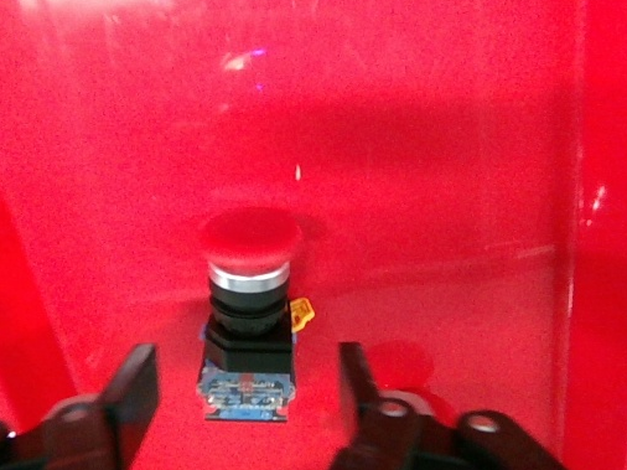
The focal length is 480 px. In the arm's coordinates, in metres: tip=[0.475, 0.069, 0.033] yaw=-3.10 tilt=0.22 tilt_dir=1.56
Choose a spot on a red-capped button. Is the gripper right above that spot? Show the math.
Red-capped button: pixel (247, 304)
Where the gripper would land: (250, 370)
Error right in the image ≈ 0.000 m
Error up in the image ≈ 0.027 m
Image right, in the arm's axes = (cos(yaw), sin(yaw)) = (cos(-3.10), sin(-3.10)) = (-0.999, -0.042)
Image up, in the arm's axes = (-sin(yaw), cos(yaw)) = (0.042, -0.999)
Move = error right × image right + error up × image up = 0.000 × (-0.999, -0.042) + 0.027 × (0.042, -0.999) = (0.001, -0.027) m
Target = tip + move = (0.475, 0.069) + (0.001, -0.027) = (0.476, 0.042) m
Distance to move = √(0.001² + (-0.027)²) = 0.027 m
Lined up (within 0.02 m)? 0.027 ≥ 0.02, so no
